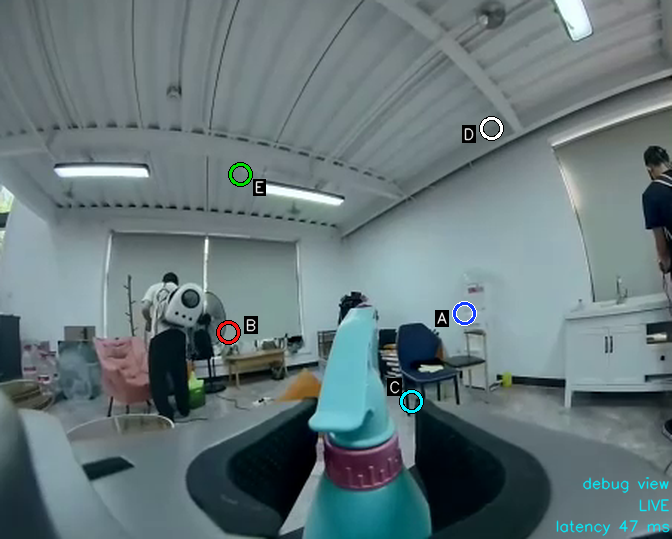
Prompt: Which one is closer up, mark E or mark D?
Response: Mark D.

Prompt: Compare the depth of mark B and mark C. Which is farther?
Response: Mark B.

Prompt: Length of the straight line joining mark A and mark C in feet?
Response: 3.8ft.

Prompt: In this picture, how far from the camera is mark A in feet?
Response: 7.5ft.

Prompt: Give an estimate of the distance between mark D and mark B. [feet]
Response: 16.5ft.

